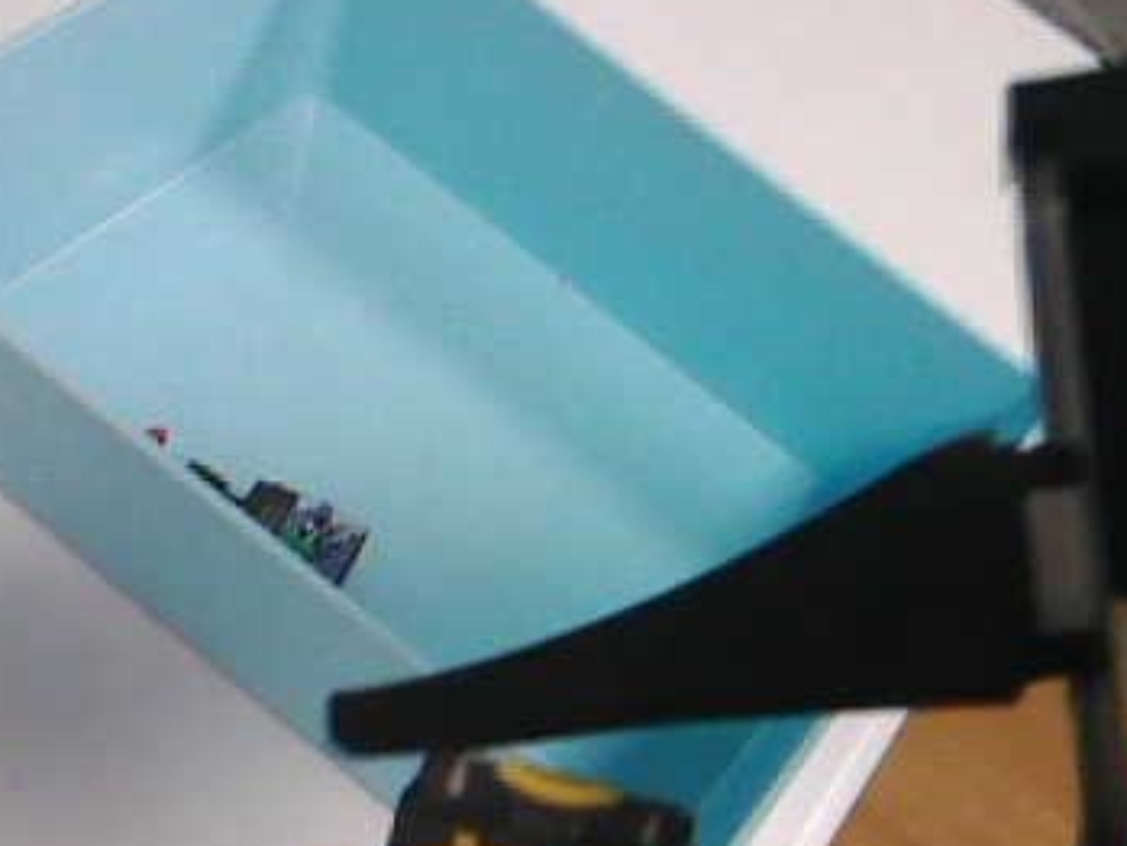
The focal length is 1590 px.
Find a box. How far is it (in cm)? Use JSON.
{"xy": [301, 201], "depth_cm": 59.9}
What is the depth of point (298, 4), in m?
0.584
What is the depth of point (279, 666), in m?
0.481
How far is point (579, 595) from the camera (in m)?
0.562
